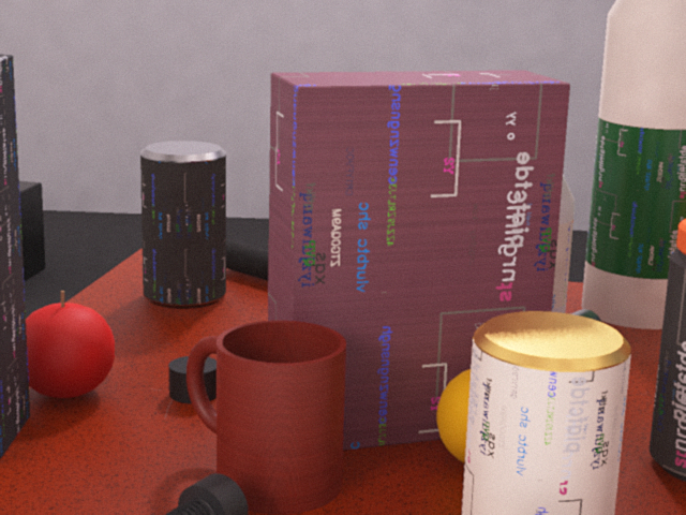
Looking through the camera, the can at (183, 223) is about 89.4 centimetres away.
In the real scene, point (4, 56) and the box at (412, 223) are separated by 24.2 centimetres, point to point.
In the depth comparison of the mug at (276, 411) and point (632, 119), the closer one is the mug at (276, 411).
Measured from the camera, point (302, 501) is 60.8 centimetres away.
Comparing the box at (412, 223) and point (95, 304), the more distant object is point (95, 304).
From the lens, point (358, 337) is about 66.4 centimetres away.
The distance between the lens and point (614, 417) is 54.2 centimetres.
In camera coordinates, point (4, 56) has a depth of 64.4 centimetres.
